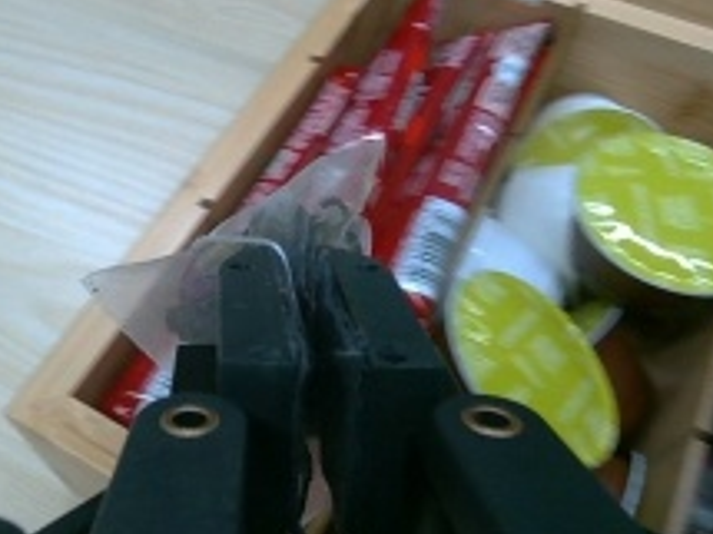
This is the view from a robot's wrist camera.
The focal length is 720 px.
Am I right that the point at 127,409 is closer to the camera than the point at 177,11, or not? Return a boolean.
True
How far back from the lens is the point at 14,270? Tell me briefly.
Around 271 mm.
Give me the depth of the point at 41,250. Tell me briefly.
Approximately 277 mm.
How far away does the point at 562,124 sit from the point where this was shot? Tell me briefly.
I'd estimate 272 mm.
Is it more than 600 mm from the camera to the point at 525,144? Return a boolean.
False
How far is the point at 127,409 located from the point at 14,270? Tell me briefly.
It's about 121 mm.
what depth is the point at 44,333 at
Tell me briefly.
259 mm from the camera.
